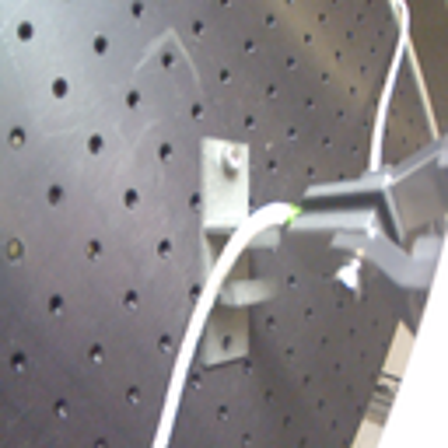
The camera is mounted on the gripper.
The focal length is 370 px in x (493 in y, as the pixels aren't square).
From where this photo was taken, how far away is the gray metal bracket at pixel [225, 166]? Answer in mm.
Roughly 192 millimeters.
